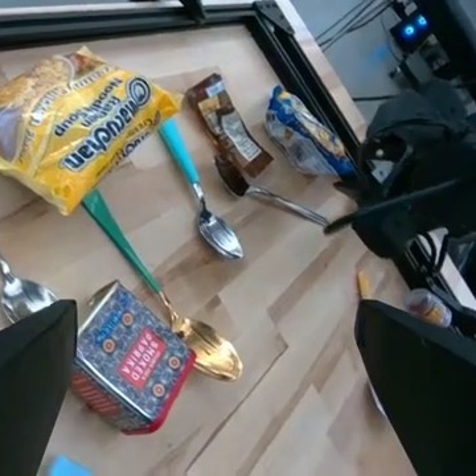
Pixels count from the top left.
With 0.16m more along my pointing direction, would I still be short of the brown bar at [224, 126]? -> yes
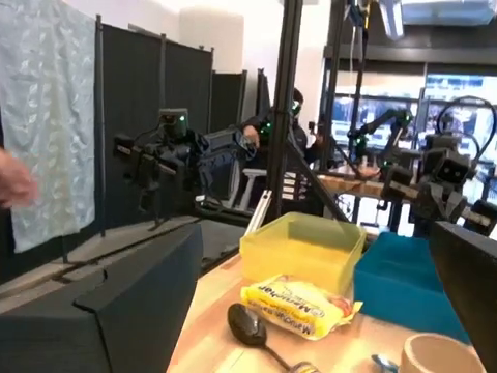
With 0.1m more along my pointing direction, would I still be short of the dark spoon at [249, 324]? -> yes
